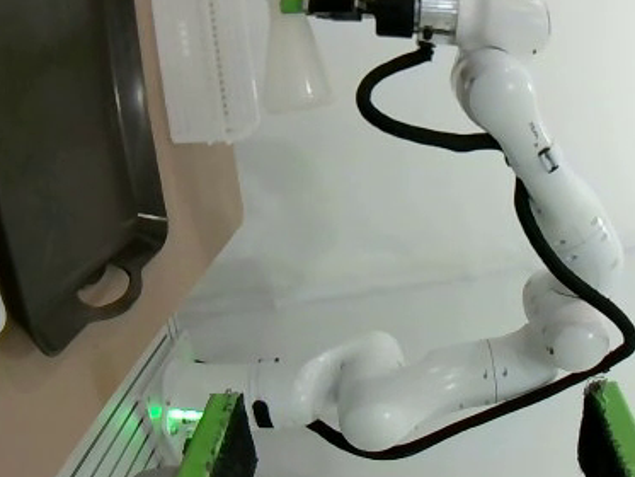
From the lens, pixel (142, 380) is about 0.93 meters away.
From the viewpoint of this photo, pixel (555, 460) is 1.81 meters away.
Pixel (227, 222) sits 0.95 meters from the camera.
